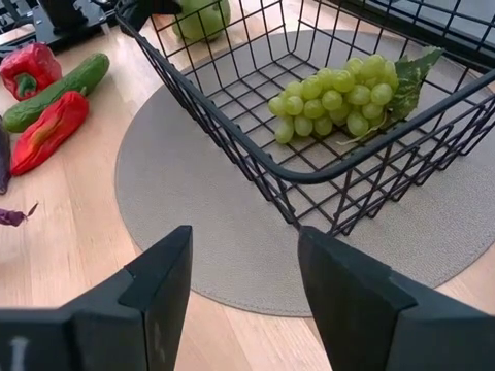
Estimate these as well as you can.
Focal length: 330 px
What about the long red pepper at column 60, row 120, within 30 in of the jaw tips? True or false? true
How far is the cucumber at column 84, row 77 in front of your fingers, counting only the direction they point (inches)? ~14.5 in
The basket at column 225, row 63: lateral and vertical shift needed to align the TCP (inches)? 0.2 in left / 2.2 in up
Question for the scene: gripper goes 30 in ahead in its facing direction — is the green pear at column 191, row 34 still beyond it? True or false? false
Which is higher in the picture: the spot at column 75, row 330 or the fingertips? the fingertips
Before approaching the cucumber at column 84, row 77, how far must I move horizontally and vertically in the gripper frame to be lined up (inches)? 7.6 in left / 1.5 in up
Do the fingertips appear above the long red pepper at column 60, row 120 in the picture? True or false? false
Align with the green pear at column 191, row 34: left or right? left
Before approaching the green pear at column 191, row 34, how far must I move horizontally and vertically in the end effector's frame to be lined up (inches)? 1.9 in left / 3.5 in up
